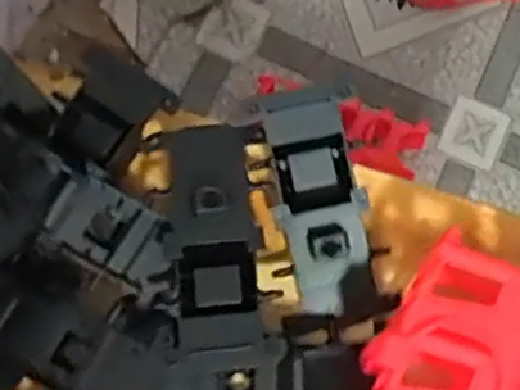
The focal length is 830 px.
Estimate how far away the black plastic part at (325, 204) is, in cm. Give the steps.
Opposite edges: (296, 89), (344, 318)
Physical size ≈ 14.4 cm
Size in the image = √((344 - 296)² + (318 - 89)²) = 234 px
Distance = focal length × physical size / size in the image = 830 × 14.4 / 234 = 51.1 cm
